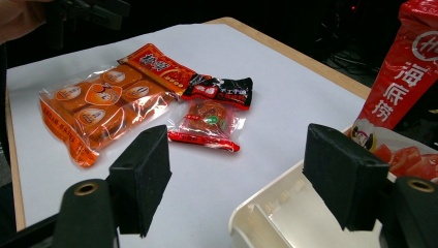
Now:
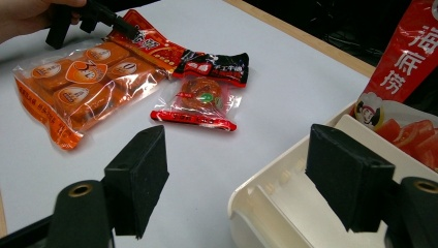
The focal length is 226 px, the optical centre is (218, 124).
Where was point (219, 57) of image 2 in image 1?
[225, 81]
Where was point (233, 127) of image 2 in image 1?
[237, 148]
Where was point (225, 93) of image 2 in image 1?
[230, 115]
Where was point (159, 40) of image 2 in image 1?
[170, 63]
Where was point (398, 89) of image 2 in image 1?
[387, 117]
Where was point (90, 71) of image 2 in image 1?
[106, 93]
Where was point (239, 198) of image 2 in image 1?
[239, 216]
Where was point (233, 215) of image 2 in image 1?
[233, 232]
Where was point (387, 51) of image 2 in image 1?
[376, 82]
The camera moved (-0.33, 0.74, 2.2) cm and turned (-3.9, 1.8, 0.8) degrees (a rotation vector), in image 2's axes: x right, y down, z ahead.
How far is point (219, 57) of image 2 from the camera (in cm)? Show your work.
In image 1: (225, 81)
Lens distortion: small
Corrected for the turn = (225, 81) rotated by (3.9, -1.8, -0.8) degrees = (217, 65)
Shift in y = 65 − 57 = 8 px, too small to triangulate
Depth by eye ≈ 37.8 cm
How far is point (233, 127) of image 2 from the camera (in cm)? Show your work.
In image 1: (237, 148)
Lens distortion: small
Corrected for the turn = (237, 148) rotated by (3.9, -1.8, -0.8) degrees = (230, 132)
Shift in y = 132 − 127 = 5 px, too small to triangulate
Depth by eye ≈ 28.5 cm
